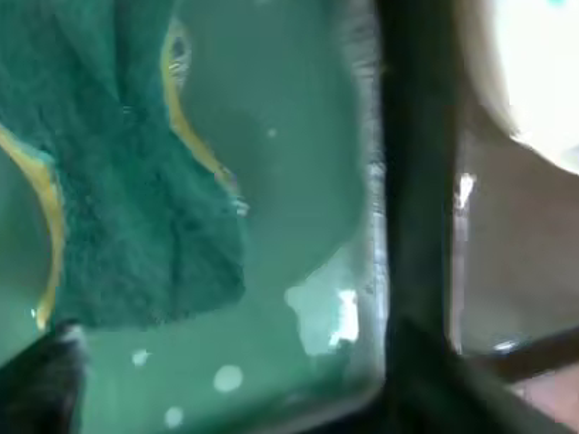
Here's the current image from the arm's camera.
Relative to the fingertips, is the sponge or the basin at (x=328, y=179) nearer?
The sponge

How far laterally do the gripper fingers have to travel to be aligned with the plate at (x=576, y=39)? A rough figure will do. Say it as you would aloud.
Seventeen centimetres to the right

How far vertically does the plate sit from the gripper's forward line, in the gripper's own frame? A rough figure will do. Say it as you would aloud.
Three centimetres up

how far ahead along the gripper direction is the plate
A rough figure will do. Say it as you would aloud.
Sixteen centimetres

